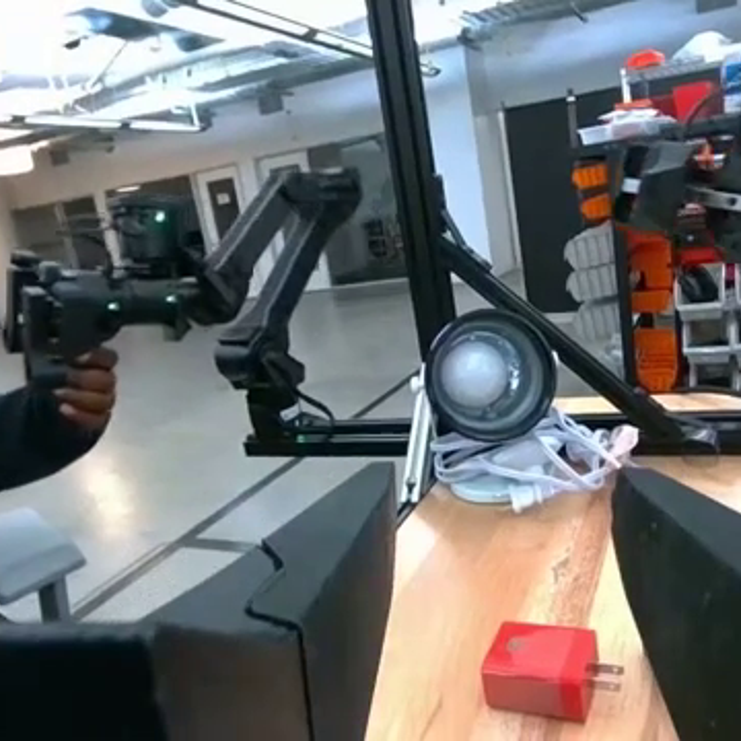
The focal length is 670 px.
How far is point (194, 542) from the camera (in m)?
2.599
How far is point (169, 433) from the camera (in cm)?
404.8
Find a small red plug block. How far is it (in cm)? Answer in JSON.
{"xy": [538, 669], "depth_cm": 35.5}
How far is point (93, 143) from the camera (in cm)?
535.5
